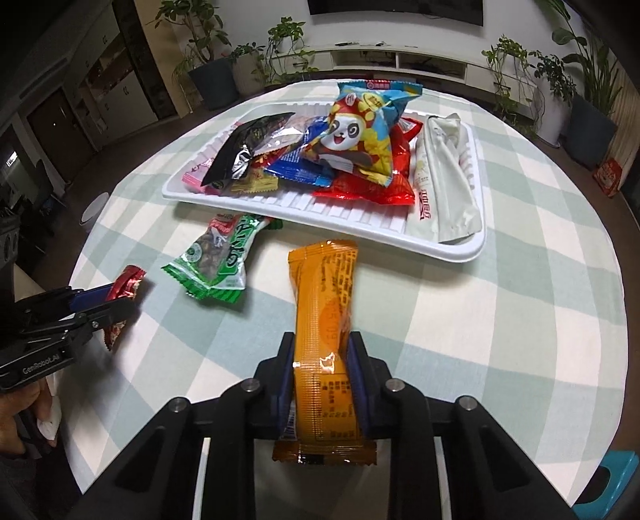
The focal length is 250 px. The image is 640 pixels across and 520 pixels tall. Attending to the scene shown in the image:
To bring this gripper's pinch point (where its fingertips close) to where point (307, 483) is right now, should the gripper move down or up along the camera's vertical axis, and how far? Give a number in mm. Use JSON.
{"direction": "down", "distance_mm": 66}

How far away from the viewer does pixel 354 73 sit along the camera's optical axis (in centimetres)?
146.8

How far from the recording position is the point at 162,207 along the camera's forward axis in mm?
231

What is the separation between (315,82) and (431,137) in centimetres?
34.9

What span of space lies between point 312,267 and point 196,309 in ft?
0.28

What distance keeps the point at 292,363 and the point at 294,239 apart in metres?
0.10

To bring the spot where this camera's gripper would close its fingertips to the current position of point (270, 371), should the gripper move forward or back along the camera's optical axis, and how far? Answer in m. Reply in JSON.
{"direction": "back", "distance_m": 0.043}

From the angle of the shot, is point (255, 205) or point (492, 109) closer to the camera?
point (255, 205)

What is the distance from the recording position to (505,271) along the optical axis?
0.436 feet

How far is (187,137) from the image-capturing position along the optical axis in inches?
13.49

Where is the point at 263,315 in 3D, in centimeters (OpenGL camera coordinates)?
(-3.4, -2.2, -14.2)

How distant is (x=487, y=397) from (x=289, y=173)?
0.676 feet

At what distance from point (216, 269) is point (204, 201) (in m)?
0.06

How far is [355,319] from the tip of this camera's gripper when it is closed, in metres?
0.02

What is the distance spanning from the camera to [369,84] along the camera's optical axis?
0.15 meters

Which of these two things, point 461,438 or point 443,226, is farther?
point 443,226

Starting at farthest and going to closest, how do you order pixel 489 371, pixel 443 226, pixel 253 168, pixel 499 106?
pixel 499 106, pixel 253 168, pixel 443 226, pixel 489 371

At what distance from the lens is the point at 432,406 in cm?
6.8

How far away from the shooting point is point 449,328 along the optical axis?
0.402 feet

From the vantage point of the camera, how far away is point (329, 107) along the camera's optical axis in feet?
0.80

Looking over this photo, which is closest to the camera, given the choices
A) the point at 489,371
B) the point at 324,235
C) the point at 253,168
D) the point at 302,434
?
the point at 302,434

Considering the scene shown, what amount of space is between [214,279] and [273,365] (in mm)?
84

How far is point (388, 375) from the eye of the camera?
80mm

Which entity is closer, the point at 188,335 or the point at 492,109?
the point at 188,335

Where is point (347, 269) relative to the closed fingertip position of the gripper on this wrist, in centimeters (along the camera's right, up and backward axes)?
(1.3, 4.1, -0.2)

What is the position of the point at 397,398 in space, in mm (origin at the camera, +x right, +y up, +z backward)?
(24, -38, -68)

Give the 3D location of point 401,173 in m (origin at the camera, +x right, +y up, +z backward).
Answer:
(0.060, 0.078, -0.166)
